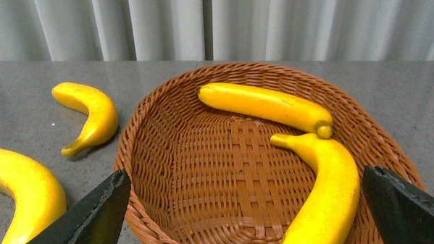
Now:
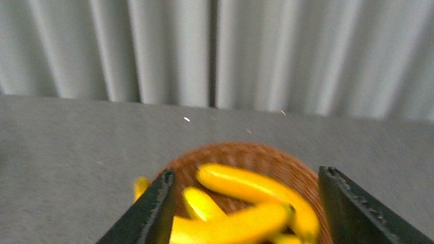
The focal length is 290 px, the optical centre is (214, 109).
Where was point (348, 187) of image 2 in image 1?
on the gripper
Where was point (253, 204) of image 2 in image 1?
[261, 115]
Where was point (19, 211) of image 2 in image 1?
[9, 140]
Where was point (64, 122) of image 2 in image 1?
[55, 77]
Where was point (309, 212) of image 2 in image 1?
[320, 108]
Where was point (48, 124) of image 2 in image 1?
[38, 79]
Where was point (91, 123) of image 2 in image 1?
[84, 76]
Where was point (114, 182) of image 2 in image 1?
hidden
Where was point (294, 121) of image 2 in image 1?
[293, 66]
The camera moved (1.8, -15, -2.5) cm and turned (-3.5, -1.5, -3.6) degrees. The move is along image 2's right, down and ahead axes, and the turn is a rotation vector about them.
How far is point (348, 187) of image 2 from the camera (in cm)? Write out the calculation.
Match in image 1: it moves with the camera, so can't triangulate
Depth ≈ 8.4 cm
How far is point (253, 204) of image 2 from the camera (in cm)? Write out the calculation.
Match in image 1: (261, 115)
Lens distortion: small
Without the rotation = (261, 115) rotated by (3.5, 1.5, 3.6) degrees = (269, 100)
Disparity in y = 100 - 204 = -104 px
Pixels from centre = 100 - 109 = -9 px
Depth = (focal length · move down - pixels from centre · move ahead) / disparity = (290 · (-15) - (-9) · (-2.5)) / (-104) = (-4350 - 22.5) / (-104) = -4372.5 / (-104) = 42.0 cm
